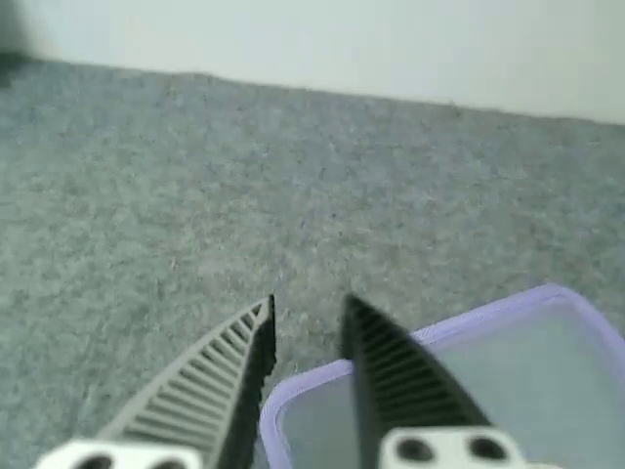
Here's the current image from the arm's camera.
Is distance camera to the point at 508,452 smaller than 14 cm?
yes

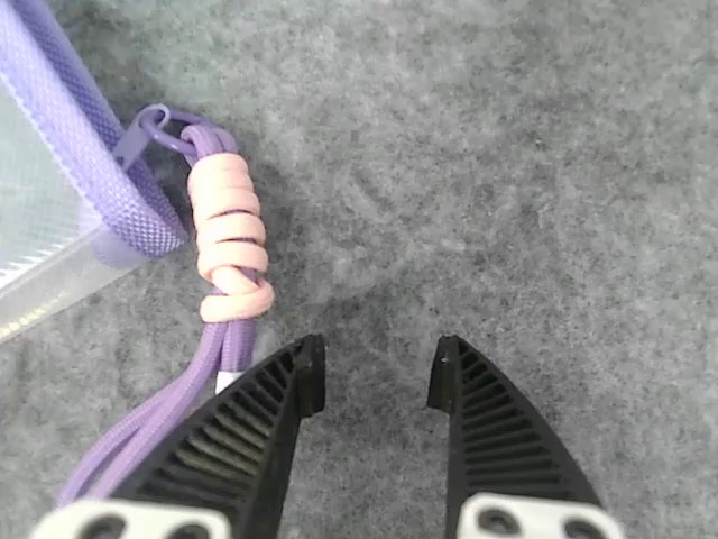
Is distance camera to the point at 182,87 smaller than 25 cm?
yes

